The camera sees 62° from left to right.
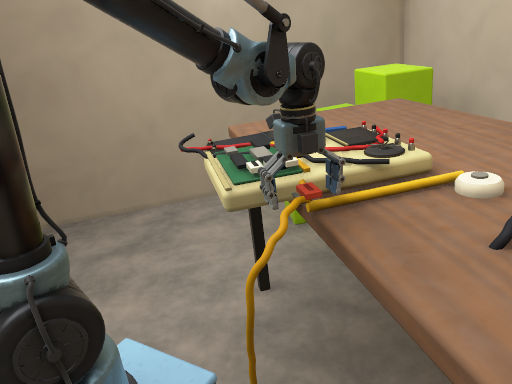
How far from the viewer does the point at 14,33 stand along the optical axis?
258.9cm

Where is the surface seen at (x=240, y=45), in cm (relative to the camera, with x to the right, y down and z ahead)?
(-2.2, -20.5, 59.5)

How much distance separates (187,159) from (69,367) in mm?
2637

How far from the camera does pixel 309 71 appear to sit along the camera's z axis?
703 millimetres

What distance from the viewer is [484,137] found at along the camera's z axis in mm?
1213

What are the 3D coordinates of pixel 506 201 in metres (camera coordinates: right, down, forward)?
(0.479, 0.018, 0.813)

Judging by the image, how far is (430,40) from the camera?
2.907 metres

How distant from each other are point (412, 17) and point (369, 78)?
103.3 cm

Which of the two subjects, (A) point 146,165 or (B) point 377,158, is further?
(A) point 146,165

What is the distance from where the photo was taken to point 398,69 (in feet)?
7.579

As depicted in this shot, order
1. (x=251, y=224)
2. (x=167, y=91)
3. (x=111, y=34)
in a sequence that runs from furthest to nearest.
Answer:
(x=167, y=91), (x=111, y=34), (x=251, y=224)

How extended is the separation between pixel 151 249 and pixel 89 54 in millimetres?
1318

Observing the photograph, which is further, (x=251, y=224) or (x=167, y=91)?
(x=167, y=91)

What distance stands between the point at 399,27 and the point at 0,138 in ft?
10.639

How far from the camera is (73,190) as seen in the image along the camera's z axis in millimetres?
2975

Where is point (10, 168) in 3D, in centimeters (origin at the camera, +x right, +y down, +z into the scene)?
(-26.7, -2.6, 46.2)

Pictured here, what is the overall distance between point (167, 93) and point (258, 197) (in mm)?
2212

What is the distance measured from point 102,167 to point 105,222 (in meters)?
0.386

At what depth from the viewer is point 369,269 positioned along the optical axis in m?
0.657

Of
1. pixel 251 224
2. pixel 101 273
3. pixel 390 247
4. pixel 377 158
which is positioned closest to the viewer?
pixel 390 247

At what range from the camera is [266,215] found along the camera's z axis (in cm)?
278.5

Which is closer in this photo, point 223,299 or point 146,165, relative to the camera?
point 223,299

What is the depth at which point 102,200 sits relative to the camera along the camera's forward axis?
3.047 meters
